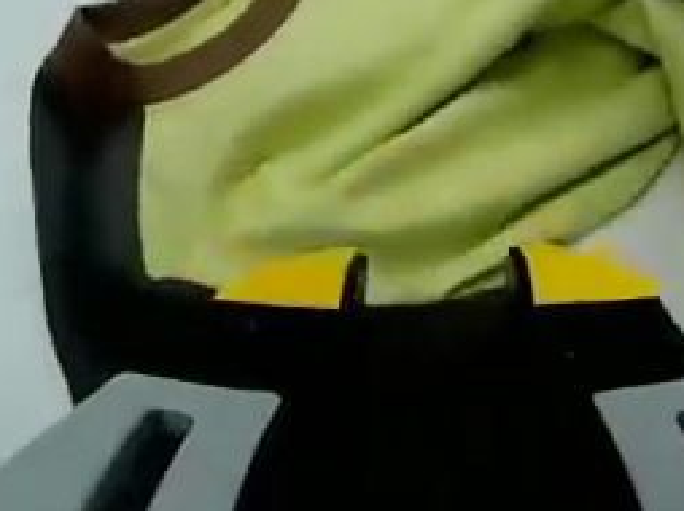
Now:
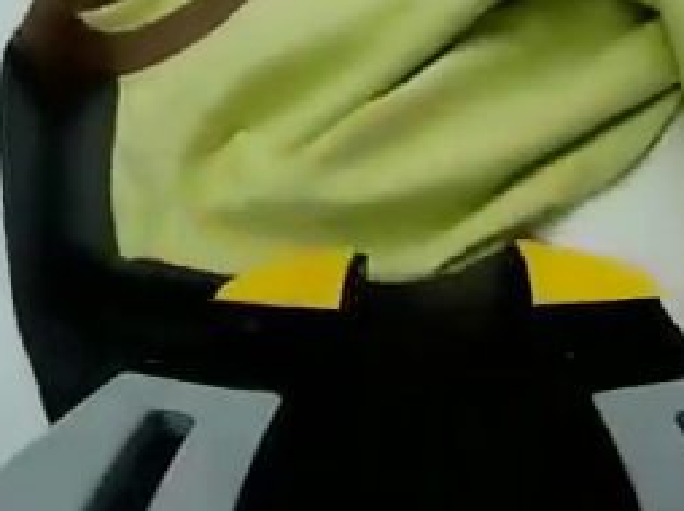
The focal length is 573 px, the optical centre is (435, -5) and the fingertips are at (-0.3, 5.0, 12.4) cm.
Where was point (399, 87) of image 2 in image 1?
[419, 125]
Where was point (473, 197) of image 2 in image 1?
[485, 226]
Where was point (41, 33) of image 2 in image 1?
[71, 63]
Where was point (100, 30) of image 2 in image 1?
[129, 62]
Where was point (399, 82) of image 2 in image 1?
[419, 119]
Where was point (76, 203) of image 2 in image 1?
[105, 226]
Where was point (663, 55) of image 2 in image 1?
[663, 99]
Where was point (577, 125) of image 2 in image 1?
[583, 162]
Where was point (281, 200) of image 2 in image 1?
[304, 227]
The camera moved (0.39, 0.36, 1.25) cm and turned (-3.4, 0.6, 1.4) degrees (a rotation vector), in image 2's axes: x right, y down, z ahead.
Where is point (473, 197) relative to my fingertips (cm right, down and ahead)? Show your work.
Match in image 1: (485, 226)
Lens distortion: too large to triangulate
Depth by eye ≈ 14.1 cm
Right of the camera ≈ 1.0 cm
Down from the camera ≈ 5.2 cm
Offset = (right, down, depth) − fingertips = (1.0, 5.2, 14.1) − (-0.3, 5.0, 12.4) = (1.3, 0.2, 1.7) cm
Between the fingers? no
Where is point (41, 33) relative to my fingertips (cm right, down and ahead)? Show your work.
Match in image 1: (71, 63)
Lens distortion: too large to triangulate
Depth by eye ≈ 16.8 cm
Right of the camera ≈ -14.0 cm
Down from the camera ≈ 1.3 cm
Offset = (right, down, depth) − fingertips = (-14.0, 1.3, 16.8) − (-0.3, 5.0, 12.4) = (-13.7, -3.7, 4.4) cm
Between the fingers? no
